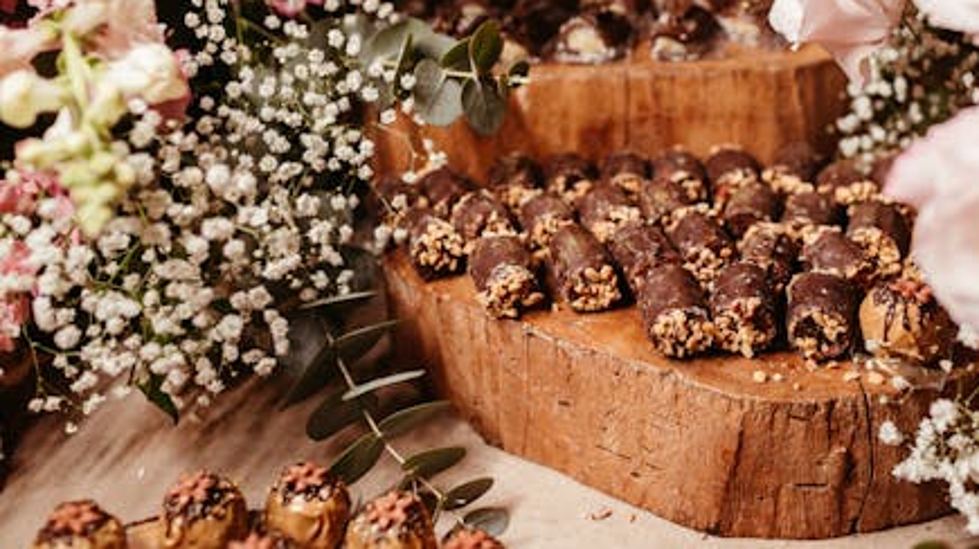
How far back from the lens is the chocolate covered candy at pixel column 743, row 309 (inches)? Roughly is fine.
30
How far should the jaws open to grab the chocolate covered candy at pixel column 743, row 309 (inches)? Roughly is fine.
1
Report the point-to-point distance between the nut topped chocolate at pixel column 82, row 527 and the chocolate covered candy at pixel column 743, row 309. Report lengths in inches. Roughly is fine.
10
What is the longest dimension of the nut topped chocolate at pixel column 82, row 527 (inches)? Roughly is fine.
1
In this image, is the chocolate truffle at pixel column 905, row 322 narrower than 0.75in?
No.
